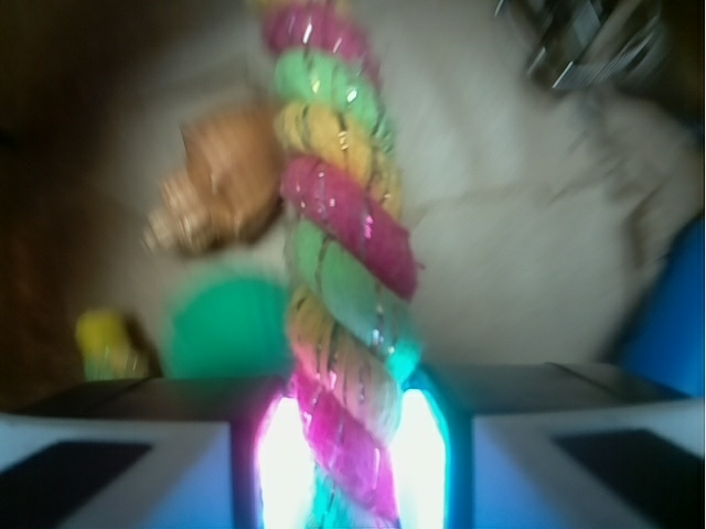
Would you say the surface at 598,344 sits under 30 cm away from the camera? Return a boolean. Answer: True
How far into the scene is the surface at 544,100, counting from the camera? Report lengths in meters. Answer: 0.116 m
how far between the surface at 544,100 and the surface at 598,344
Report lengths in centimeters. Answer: 8.5 cm
